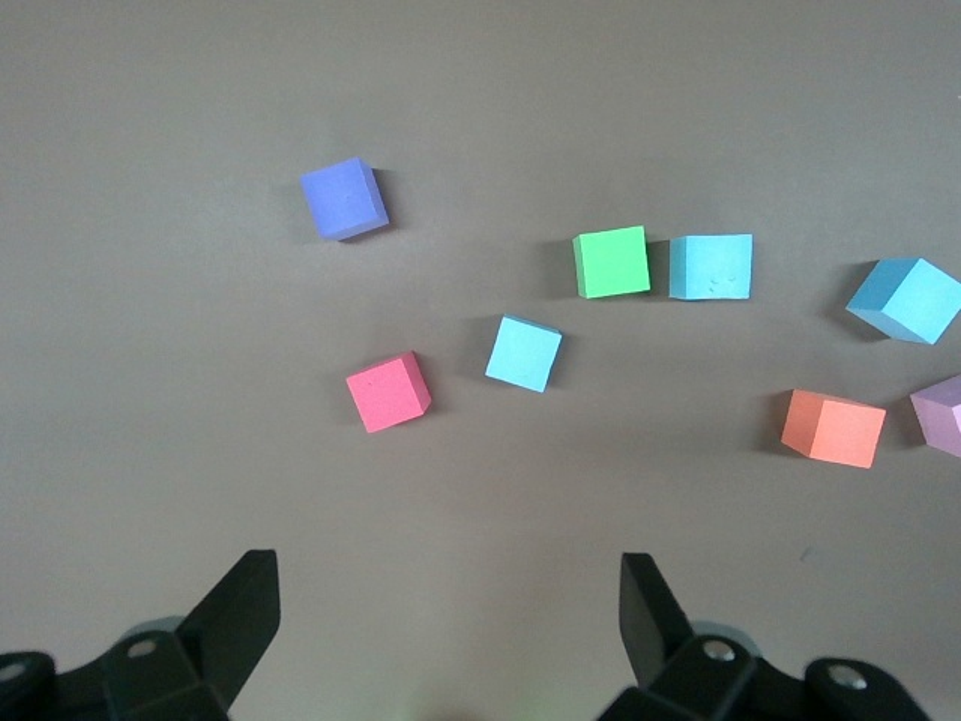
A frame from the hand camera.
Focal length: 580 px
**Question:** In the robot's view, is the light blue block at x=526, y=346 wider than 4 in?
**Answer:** no

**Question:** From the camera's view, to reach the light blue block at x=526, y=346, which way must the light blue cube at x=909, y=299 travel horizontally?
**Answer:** left

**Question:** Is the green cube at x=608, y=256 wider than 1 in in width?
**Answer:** yes

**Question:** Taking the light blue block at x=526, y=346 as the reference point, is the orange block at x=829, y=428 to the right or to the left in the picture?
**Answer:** right

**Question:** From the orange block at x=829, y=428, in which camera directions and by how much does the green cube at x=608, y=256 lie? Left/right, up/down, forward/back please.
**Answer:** left 8.7 in / up 6.5 in / back 0.7 in

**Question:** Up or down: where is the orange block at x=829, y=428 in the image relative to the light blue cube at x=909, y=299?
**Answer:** down

